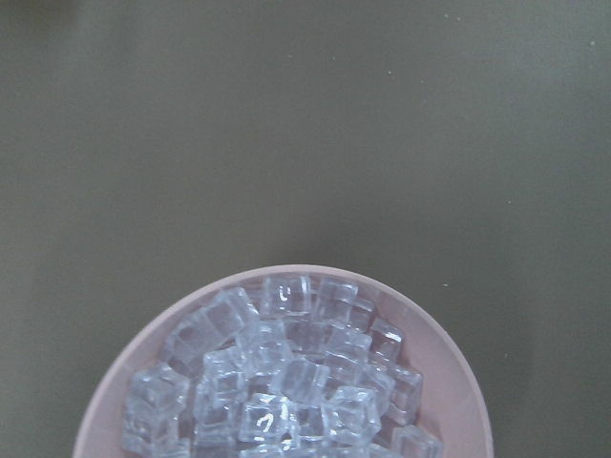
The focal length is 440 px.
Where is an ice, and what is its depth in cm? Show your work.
Position in the image: (350, 415)
Opposite edges: (324, 416), (378, 416)
Span in pixels = 378 - 324 = 54 px
Actual span: about 3.1 cm
Distance from the camera = focal length * actual span / span in pixels = 440 * 3.1 / 54 = 25.3 cm
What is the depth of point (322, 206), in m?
0.316
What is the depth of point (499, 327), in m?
0.326
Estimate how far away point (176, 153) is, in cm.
30.6
